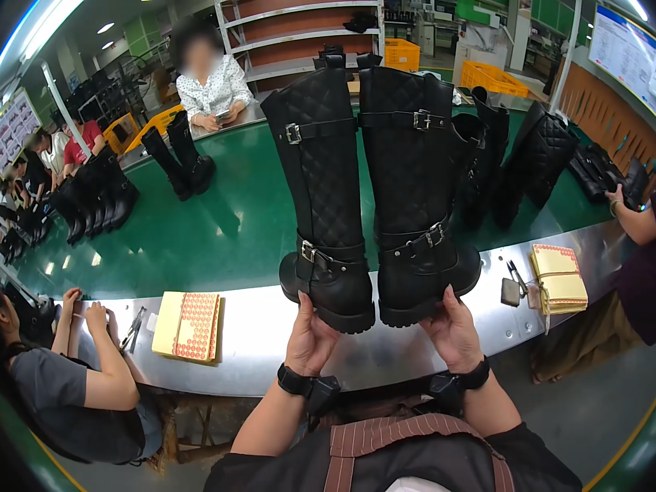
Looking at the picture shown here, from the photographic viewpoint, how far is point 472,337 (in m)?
0.289

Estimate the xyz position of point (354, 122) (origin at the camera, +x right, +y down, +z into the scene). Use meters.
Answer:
(0.026, -0.124, 0.230)

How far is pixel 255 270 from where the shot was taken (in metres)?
0.601

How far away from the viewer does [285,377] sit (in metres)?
0.328

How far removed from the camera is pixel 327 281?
1.030ft

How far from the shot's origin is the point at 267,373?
433 mm

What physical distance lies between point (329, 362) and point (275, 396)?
0.189 m

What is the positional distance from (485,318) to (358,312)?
0.339m

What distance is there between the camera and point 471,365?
0.284 meters

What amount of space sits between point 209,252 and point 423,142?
603 mm

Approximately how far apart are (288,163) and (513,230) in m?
0.677

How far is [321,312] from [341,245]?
100 mm

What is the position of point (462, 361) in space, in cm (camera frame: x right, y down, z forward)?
(18.8, 16.5, 29.3)

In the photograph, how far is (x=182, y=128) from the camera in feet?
2.073

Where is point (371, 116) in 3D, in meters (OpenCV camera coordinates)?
(0.042, -0.129, 0.223)

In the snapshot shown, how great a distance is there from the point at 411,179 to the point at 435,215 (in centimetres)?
5.9

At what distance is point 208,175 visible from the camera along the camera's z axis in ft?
2.680

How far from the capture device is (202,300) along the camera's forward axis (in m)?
0.514
